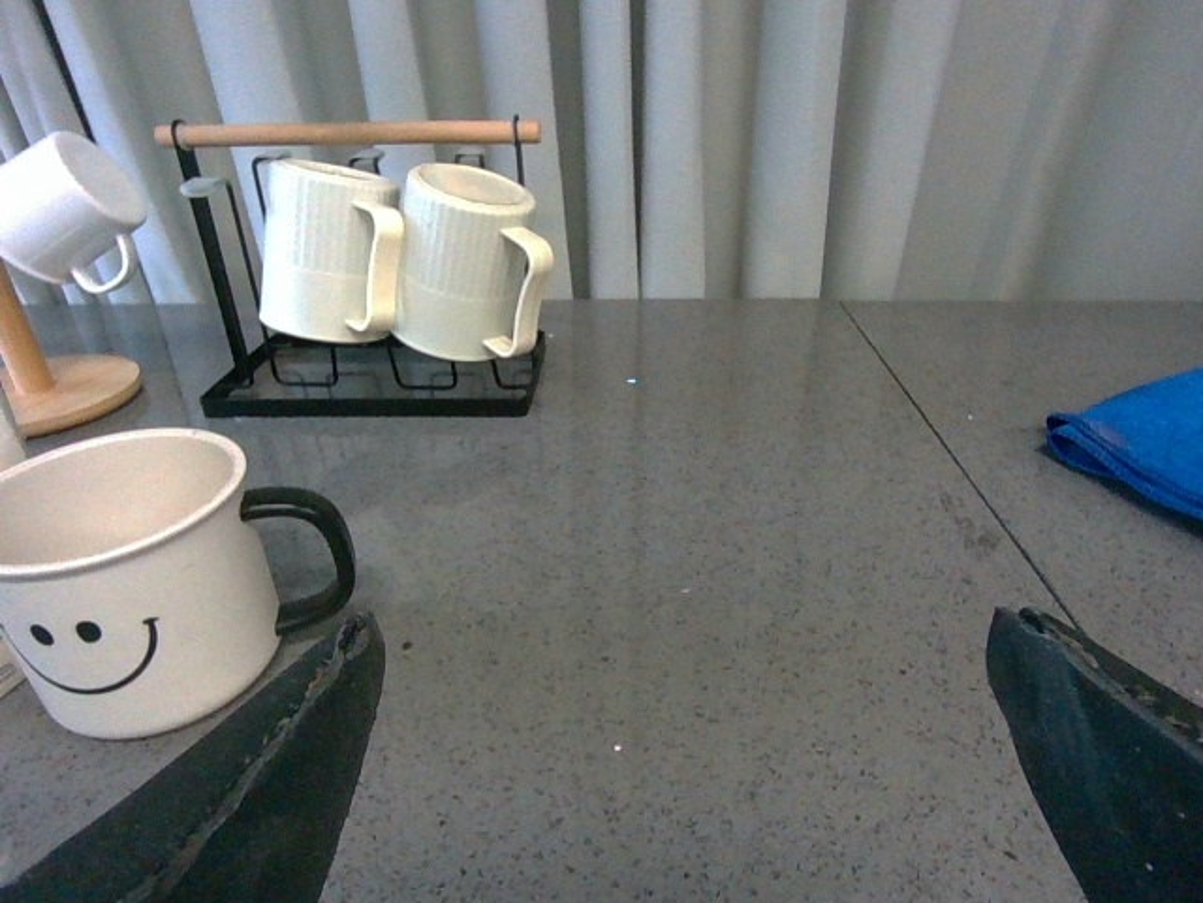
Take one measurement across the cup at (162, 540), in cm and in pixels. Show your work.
Real size ≈ 11.7 cm
Edges: (129, 431), (214, 709)
Apparent size = √((214 - 129)² + (709 - 431)²) = 291 px
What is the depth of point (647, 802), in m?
0.25
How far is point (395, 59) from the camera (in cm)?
60.6
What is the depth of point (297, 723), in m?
0.08
